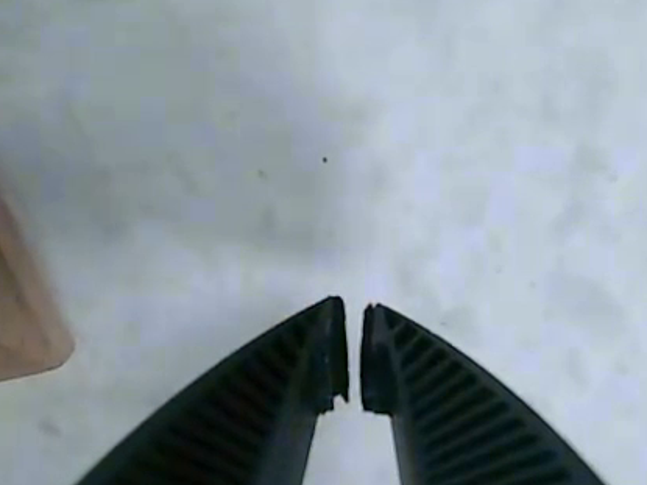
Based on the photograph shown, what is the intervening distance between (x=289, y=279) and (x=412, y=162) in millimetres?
34

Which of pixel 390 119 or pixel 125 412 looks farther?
pixel 125 412

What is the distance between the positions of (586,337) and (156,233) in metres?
0.086

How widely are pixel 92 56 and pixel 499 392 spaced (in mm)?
87

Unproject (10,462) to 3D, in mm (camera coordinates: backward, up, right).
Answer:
(-164, -48, -69)

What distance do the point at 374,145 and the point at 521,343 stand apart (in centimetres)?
5.1

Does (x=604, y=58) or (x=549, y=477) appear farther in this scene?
(x=604, y=58)

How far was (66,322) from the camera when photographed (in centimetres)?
14.7

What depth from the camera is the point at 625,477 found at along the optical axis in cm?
15.0

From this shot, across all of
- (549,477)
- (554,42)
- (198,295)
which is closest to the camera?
(549,477)

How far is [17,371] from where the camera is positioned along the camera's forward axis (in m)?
0.143

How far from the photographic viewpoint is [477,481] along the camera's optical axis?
0.280 feet

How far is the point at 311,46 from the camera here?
0.118 metres

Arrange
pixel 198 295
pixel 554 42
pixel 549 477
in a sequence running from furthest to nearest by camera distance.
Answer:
pixel 198 295 → pixel 554 42 → pixel 549 477

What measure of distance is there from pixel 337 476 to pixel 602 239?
77mm

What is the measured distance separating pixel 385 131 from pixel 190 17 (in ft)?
0.124

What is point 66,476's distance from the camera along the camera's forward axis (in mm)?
164

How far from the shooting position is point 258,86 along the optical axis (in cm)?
12.2

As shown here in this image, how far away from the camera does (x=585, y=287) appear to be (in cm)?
13.2

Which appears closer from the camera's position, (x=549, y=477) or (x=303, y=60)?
(x=549, y=477)

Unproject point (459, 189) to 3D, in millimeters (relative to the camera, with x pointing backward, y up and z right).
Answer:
(-126, 10, 25)

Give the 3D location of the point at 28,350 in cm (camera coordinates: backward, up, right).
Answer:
(-14.1, -2.0, -5.6)

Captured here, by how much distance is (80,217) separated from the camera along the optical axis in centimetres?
13.7
